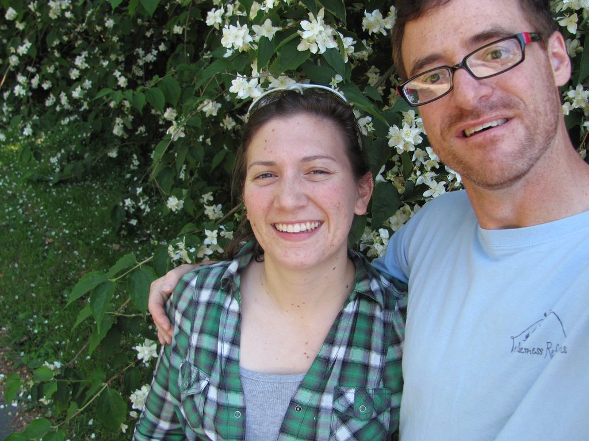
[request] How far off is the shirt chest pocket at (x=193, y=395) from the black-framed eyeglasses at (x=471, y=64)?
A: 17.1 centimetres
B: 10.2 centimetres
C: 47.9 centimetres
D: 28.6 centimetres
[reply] C
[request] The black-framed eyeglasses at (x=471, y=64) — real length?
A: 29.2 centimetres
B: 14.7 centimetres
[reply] B
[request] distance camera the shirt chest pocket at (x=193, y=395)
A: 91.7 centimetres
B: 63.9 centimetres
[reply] A
